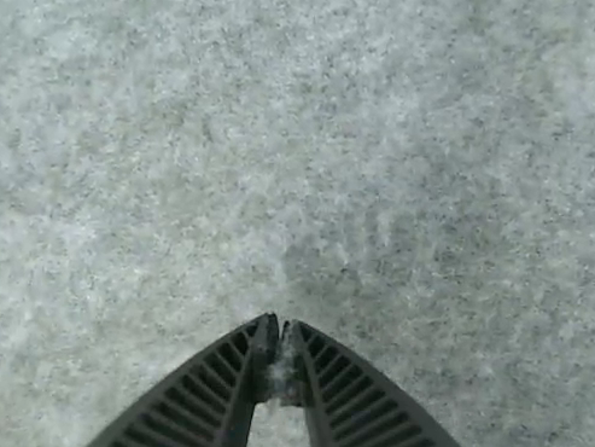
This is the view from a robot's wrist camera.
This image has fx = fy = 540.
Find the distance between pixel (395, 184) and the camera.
approx. 16.7 centimeters
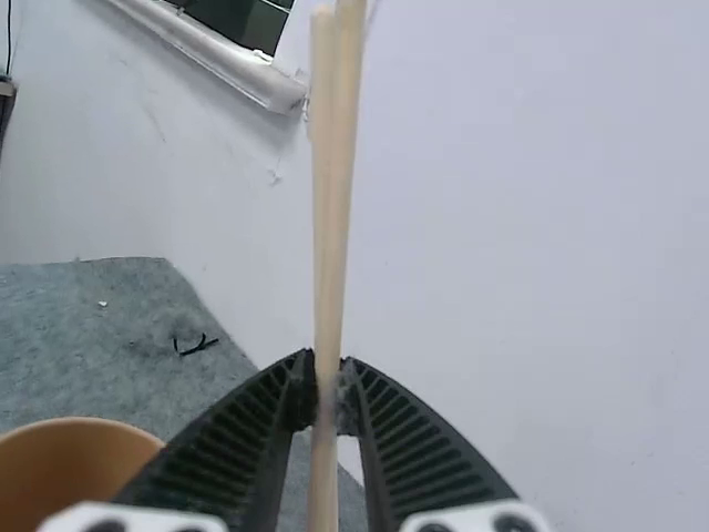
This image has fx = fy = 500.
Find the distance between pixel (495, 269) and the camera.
approx. 35.1 centimeters
